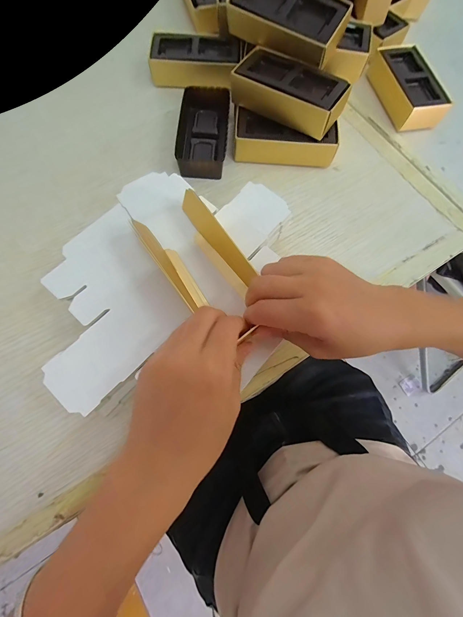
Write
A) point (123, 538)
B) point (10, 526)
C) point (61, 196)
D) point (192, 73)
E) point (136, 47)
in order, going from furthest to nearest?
point (136, 47)
point (192, 73)
point (61, 196)
point (10, 526)
point (123, 538)

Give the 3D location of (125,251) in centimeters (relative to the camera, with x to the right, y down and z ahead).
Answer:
(-9.5, -5.1, 24.6)

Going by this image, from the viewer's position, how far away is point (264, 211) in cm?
26.2

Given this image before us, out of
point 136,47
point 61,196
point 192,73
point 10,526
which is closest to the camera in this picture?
point 10,526

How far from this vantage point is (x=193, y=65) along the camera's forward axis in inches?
13.68

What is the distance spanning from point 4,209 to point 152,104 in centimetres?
22.0

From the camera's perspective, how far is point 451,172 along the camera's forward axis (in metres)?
0.334

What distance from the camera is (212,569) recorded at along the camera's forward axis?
0.345m

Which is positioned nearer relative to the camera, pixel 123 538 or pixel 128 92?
pixel 123 538

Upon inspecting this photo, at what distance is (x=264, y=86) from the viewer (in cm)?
28.2

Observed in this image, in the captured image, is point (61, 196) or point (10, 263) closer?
point (10, 263)

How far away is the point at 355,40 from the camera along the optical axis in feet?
1.065

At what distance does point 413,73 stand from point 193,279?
0.404 metres

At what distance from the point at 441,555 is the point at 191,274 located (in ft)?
0.866

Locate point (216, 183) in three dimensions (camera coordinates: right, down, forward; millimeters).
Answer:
(-17, -147, 324)

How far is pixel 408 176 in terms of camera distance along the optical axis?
33.4 cm

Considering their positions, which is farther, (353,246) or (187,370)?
(353,246)

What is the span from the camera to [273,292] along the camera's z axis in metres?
0.187

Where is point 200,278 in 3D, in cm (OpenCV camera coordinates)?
(-2.8, -2.6, 24.3)

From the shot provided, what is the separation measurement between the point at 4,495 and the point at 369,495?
30.4 cm

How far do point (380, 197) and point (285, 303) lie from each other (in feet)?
0.778

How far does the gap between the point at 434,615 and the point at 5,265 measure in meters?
0.424

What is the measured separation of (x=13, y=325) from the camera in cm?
26.2
